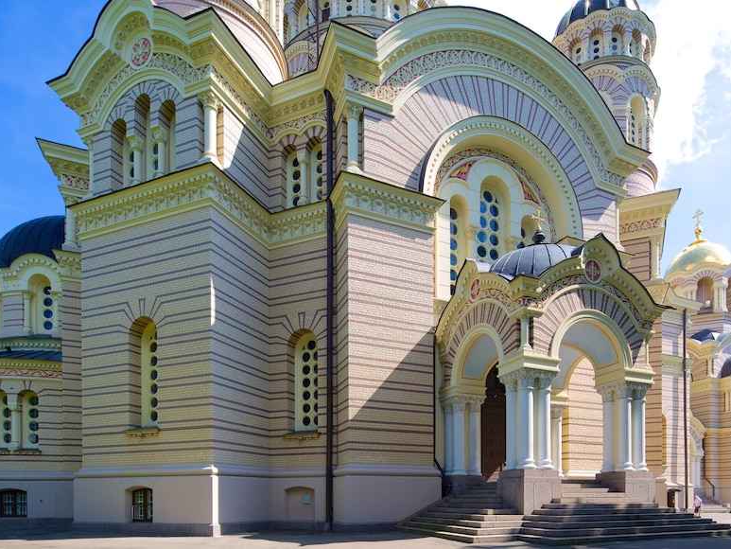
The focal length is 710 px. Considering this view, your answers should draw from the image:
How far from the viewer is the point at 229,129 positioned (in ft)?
60.8

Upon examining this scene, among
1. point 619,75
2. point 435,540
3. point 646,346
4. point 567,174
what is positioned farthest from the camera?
point 619,75

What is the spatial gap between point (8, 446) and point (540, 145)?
20.0 metres

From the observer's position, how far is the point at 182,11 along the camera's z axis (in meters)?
20.8

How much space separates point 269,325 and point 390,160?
5431 millimetres

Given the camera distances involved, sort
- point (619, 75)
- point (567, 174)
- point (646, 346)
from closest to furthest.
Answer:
1. point (646, 346)
2. point (567, 174)
3. point (619, 75)

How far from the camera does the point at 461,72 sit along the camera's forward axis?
20.7 metres

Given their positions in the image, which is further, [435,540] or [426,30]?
[426,30]

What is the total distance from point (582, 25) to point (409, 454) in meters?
25.9

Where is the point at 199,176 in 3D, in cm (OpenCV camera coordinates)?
(-393, -232, 1714)

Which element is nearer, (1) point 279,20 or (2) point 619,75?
(1) point 279,20

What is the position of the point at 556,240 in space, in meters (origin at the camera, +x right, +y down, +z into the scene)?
(6.11, -1.07, 22.38)

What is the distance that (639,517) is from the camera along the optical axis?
51.5 ft

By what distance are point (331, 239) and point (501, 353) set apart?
5380 mm

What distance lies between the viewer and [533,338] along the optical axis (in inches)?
626

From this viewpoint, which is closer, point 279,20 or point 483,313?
point 483,313

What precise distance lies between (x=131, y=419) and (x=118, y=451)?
0.81m

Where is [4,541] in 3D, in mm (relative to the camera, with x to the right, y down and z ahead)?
(-7741, 5743, 15821)

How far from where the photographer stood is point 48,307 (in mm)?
28162

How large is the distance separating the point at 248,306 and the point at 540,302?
289 inches

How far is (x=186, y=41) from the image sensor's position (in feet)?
59.2

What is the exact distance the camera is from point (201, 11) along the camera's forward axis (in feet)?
58.7

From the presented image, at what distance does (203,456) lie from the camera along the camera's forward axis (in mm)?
16164
